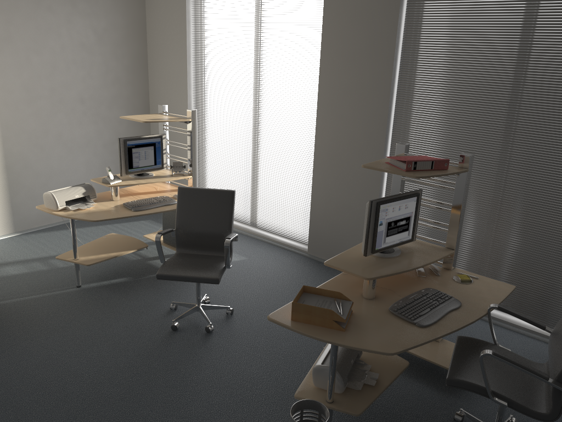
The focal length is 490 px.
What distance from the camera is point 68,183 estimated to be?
238 inches

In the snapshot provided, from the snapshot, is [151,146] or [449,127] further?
[151,146]

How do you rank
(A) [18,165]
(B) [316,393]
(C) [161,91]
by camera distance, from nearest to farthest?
(B) [316,393]
(A) [18,165]
(C) [161,91]

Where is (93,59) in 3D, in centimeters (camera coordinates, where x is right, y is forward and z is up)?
(-228, 592, 184)

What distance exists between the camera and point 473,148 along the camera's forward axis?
410 centimetres

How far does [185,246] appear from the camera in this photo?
13.6 feet

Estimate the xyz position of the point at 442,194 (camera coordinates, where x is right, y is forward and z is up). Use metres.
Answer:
(1.45, 4.36, 0.15)

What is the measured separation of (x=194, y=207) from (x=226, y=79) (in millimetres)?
2423

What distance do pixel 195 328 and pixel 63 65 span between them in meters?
3.64

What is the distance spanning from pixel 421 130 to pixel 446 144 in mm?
260

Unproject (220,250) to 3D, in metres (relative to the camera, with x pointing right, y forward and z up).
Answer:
(-0.51, 4.12, -0.34)

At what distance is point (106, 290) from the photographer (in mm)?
4488

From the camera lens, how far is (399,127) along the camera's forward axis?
4489mm

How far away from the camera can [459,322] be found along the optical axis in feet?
9.19

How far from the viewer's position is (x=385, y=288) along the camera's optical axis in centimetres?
317

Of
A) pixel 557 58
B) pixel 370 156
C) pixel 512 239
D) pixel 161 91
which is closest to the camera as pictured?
pixel 557 58

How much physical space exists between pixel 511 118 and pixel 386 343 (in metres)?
2.31

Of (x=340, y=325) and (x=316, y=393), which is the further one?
(x=316, y=393)

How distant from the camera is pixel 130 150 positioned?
4.75 metres

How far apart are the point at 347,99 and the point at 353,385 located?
2792mm

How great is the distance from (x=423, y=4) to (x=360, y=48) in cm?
65

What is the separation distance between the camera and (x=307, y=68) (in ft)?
16.4

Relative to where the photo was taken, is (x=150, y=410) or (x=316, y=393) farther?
(x=150, y=410)
